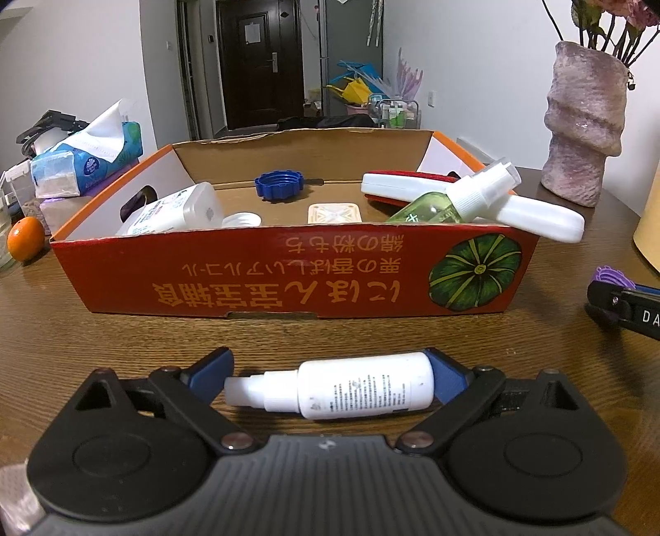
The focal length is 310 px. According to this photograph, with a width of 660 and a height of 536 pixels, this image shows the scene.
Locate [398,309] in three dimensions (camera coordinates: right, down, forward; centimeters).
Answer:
(4.2, 2.1, 18.5)

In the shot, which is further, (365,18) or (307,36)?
(307,36)

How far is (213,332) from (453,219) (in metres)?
0.16

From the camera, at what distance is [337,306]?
182 millimetres

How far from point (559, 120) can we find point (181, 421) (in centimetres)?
50.2

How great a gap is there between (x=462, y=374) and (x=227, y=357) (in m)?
0.10

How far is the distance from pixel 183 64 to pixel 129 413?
146.70 inches

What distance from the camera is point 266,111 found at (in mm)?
3957

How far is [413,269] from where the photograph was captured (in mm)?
163

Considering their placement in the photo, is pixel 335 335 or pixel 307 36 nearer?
pixel 335 335

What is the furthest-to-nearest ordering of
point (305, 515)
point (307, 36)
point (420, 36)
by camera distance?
point (307, 36)
point (420, 36)
point (305, 515)

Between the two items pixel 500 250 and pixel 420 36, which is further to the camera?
pixel 420 36

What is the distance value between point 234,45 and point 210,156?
438.0cm

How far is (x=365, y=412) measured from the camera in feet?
0.40

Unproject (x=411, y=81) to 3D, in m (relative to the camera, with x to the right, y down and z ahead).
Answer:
(0.528, -1.246, 1.655)

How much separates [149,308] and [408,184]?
0.696 ft

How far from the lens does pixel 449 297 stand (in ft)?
0.58

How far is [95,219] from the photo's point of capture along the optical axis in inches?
7.76

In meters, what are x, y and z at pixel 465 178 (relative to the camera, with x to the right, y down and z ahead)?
(0.071, -0.050, 0.144)

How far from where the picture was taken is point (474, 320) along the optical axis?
185 mm

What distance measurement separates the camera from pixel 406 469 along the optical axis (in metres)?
0.05

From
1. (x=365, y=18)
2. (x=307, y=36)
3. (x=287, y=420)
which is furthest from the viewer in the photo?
(x=307, y=36)

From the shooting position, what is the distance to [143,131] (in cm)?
201.8
